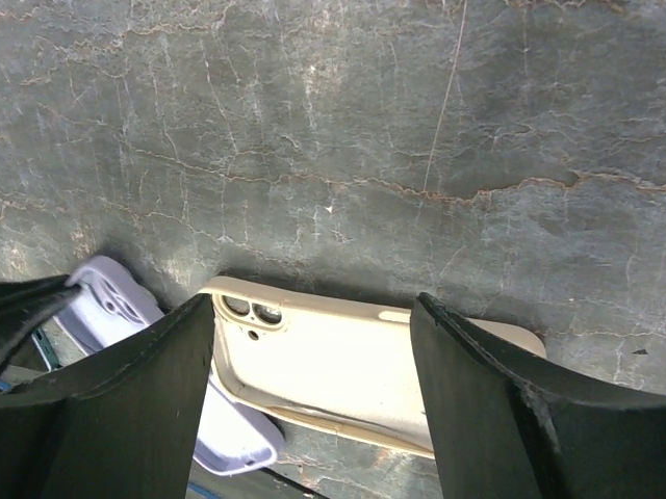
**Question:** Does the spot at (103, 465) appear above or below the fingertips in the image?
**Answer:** below

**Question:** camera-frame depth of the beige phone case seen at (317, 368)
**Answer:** around 21 centimeters

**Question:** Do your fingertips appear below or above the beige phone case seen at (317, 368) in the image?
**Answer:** above

